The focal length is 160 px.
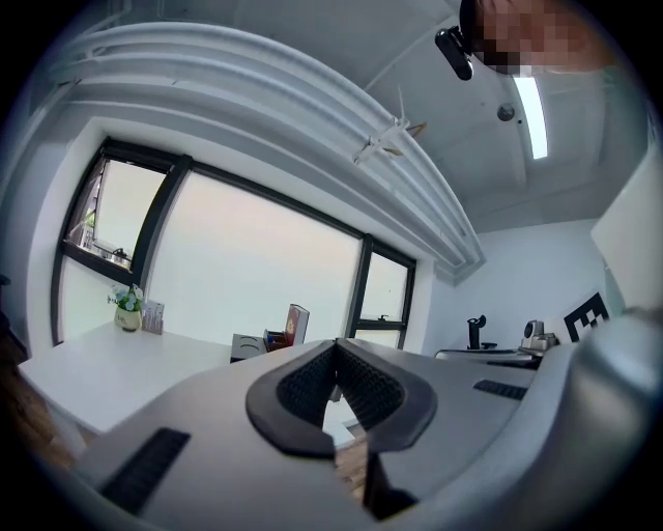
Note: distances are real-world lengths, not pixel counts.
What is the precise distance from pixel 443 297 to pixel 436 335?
1.845ft

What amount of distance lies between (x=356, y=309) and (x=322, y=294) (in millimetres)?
356

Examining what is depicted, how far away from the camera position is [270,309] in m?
1.088

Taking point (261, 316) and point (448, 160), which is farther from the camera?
point (448, 160)

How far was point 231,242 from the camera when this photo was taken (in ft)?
3.164

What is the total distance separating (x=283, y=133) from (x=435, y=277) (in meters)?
2.149

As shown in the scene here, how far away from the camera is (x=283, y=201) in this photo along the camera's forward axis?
111.8 cm

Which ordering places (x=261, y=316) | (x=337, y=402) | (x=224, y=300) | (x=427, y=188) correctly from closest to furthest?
1. (x=224, y=300)
2. (x=261, y=316)
3. (x=337, y=402)
4. (x=427, y=188)

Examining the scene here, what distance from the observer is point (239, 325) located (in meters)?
0.961

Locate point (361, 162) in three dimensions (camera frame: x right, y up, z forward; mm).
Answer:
(177, 658, 893)

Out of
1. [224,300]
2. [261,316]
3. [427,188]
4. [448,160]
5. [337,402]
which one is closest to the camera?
[224,300]

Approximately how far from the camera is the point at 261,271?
106.7 cm

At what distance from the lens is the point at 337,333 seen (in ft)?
4.525

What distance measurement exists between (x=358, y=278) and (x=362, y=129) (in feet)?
3.818

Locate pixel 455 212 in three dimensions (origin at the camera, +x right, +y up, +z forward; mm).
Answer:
(1045, 451, 1108)

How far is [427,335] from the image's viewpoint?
5.440 ft

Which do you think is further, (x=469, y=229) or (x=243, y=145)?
(x=469, y=229)

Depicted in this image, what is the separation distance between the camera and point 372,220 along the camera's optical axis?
4.005 ft

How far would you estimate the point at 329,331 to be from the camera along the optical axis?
1342mm

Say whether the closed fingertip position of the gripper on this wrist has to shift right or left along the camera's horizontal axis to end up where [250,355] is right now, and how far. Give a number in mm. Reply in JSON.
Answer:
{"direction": "left", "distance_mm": 329}

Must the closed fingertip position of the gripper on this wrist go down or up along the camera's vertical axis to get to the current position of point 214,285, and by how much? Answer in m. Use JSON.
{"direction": "down", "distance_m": 0.088}

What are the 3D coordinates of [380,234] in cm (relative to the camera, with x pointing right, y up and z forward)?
(45.9, 28.9, 146.9)

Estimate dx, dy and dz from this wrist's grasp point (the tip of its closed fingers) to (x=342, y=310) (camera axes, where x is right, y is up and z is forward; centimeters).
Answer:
(7.5, -37.6, 131.1)

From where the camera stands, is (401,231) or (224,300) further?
(401,231)

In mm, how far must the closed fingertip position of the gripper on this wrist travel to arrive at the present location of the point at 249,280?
1091

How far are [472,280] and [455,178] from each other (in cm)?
169.9

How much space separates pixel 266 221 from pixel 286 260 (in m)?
0.336
